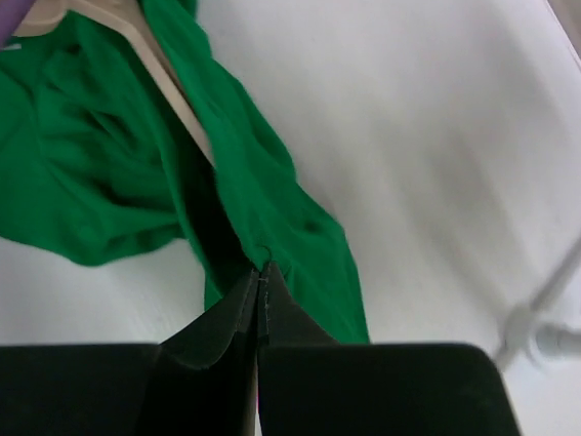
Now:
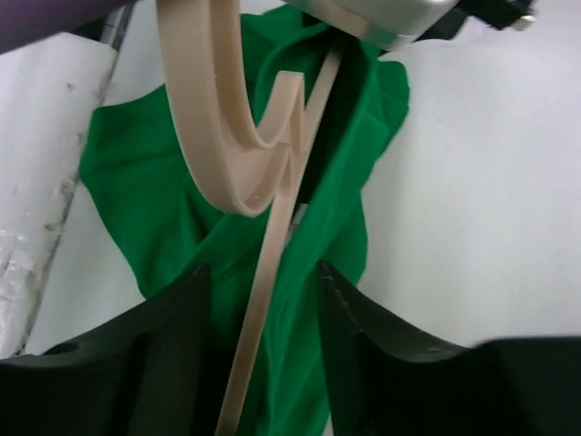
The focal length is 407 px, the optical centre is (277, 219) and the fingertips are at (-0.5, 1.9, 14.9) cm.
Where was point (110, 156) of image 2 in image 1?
out of view
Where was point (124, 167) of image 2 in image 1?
out of view
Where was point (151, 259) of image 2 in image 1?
[65, 235]
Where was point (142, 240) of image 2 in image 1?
[48, 226]
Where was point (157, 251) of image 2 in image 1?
[69, 225]
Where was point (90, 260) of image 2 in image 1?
[10, 271]
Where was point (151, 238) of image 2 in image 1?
[51, 219]
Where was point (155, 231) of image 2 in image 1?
[50, 211]
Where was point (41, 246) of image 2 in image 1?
out of view
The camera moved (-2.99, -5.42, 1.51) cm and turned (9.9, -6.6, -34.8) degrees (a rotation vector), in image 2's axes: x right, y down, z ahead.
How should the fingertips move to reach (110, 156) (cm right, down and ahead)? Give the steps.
Match in image 1: out of view, so can't triangulate
Estimated depth ≈ 33.0 cm
Right of the camera ≈ -13.7 cm
Down from the camera ≈ -5.1 cm
Offset = (right, down, depth) - fingertips = (-13.7, -5.1, 33.0) - (-0.5, 1.9, 14.9) = (-13.2, -7.0, 18.1) cm
If I closed now, would that point be between the fingertips? no
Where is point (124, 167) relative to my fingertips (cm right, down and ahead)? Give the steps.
Match in image 1: out of view, so can't triangulate
Estimated depth ≈ 33.1 cm
Right of the camera ≈ -12.6 cm
Down from the camera ≈ -4.2 cm
Offset = (right, down, depth) - fingertips = (-12.6, -4.2, 33.1) - (-0.5, 1.9, 14.9) = (-12.1, -6.1, 18.2) cm
If I closed now, would that point be between the fingertips? no
